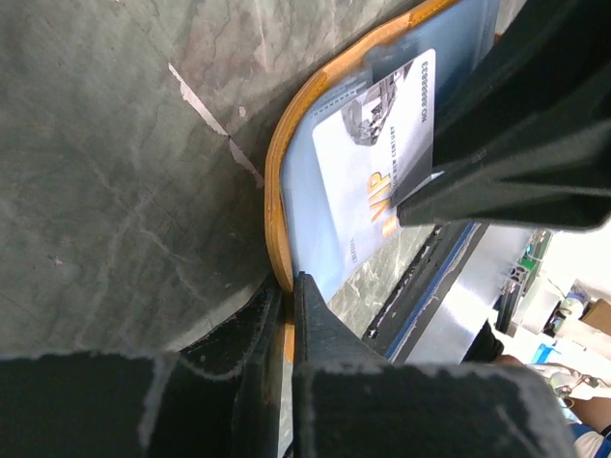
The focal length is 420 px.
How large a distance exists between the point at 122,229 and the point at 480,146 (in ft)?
0.465

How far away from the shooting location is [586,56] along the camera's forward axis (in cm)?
14.4

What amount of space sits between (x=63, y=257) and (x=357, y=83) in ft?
0.317

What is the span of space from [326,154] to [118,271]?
0.070 m

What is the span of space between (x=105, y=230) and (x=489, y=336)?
1166 mm

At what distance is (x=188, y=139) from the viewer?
10.6 centimetres

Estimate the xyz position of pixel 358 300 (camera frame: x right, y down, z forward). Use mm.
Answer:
(31, 41, 239)

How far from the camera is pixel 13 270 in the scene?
0.086m

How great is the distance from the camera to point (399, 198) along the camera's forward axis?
0.176 meters

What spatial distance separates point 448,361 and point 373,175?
0.535 m

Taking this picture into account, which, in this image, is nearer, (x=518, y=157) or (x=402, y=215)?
(x=518, y=157)

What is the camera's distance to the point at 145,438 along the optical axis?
0.100 ft

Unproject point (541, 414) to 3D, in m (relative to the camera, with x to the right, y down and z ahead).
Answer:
(0.018, 0.014, 0.030)

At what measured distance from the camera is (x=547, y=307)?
3.154 ft

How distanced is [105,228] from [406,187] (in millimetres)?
119

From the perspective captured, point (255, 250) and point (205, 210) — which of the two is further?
point (255, 250)

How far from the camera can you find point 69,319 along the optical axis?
101mm

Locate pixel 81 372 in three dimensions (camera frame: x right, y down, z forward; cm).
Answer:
(-1.8, 1.1, 3.3)

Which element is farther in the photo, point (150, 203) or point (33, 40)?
point (150, 203)

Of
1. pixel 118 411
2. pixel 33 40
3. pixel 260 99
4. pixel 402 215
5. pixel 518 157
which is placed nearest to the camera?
pixel 118 411

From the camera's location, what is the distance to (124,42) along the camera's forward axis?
0.084 metres

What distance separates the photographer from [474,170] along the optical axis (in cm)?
14.7

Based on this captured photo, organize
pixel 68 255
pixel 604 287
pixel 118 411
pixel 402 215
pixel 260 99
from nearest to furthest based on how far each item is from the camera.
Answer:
pixel 118 411
pixel 68 255
pixel 260 99
pixel 402 215
pixel 604 287
